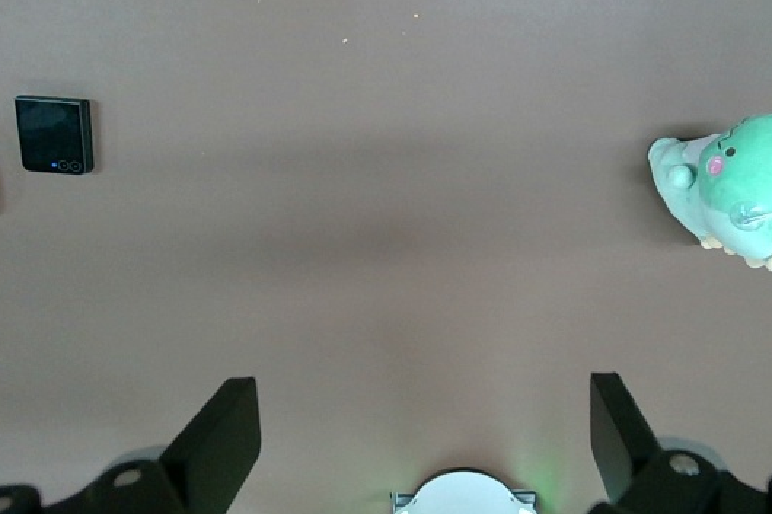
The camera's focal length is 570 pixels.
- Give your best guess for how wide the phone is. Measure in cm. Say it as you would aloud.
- Eight centimetres.
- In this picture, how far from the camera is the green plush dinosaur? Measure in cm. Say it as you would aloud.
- Forty-five centimetres.
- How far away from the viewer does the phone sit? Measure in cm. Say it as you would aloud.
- Sixty-one centimetres.
